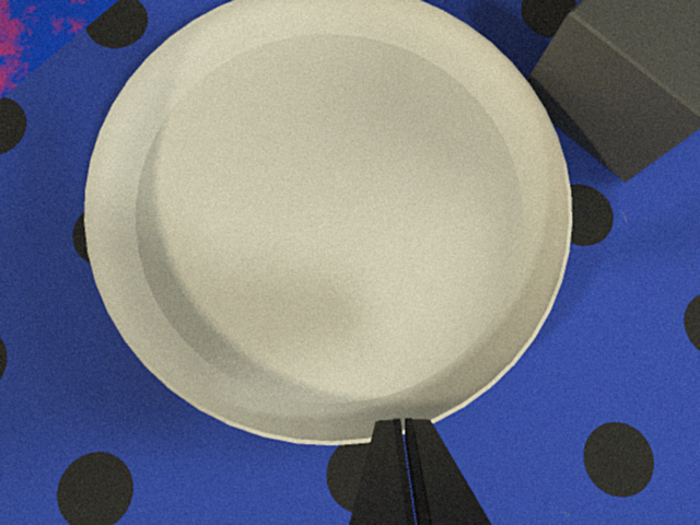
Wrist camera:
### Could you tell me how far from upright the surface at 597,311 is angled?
~90 degrees

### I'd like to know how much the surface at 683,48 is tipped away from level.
~0 degrees

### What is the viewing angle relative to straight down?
~14 degrees

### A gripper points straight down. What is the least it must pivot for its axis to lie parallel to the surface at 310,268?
~90 degrees

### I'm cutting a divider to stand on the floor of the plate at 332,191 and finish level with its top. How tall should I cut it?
~13mm

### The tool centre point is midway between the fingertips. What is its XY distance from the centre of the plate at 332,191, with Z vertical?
~74mm

